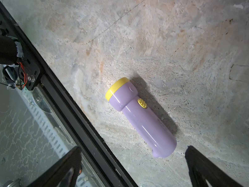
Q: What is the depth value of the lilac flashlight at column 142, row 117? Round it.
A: Maybe 6 inches.
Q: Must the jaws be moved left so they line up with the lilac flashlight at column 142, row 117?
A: No.
